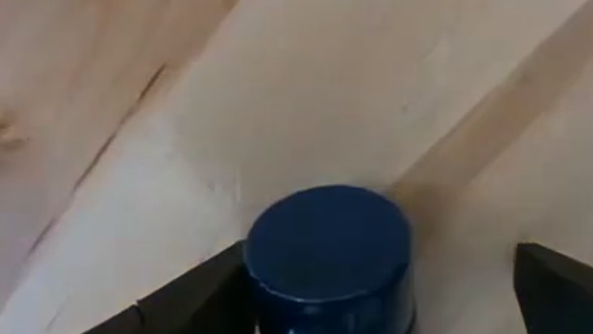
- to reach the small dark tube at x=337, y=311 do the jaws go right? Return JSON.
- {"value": false}
